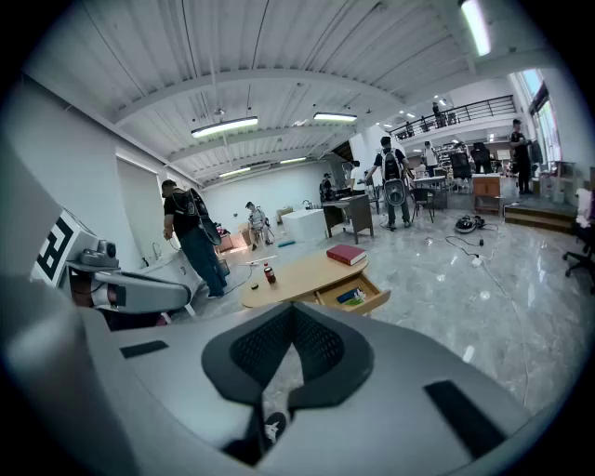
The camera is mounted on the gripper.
| extra camera distance the point at column 321, row 219 compared to the drawer at pixel column 353, row 298 | 2.4 m |
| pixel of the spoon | Not in frame |
